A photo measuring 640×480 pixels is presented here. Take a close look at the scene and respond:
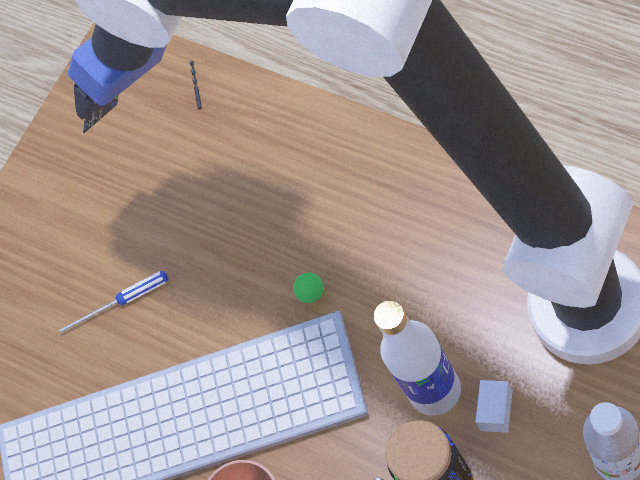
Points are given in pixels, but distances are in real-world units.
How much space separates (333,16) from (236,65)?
32.38 inches

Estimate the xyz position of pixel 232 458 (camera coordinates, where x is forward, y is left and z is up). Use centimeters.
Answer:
(180.9, 9.9, -24.7)

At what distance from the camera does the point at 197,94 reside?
6.645ft

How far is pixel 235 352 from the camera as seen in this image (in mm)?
1850

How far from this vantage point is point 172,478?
5.971ft

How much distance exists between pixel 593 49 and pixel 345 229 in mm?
871

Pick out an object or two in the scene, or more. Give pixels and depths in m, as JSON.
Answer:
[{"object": "ball", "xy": [308, 287], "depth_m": 1.841}, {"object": "bottle", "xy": [416, 361], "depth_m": 1.640}]

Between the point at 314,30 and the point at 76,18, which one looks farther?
the point at 76,18

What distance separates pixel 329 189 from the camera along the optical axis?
6.317 ft

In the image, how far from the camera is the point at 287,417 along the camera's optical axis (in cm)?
180.0

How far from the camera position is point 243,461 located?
5.649 ft

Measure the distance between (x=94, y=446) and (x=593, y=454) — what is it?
0.588 metres

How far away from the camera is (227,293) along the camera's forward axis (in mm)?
1904

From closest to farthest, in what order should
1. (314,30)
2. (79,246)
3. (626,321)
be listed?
(314,30) < (626,321) < (79,246)

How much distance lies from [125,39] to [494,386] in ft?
1.787

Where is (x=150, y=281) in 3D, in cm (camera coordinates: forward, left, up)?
(192.0, 20.4, -5.0)

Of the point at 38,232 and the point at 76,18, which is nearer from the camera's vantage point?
the point at 38,232

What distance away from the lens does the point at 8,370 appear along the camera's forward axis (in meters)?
1.940
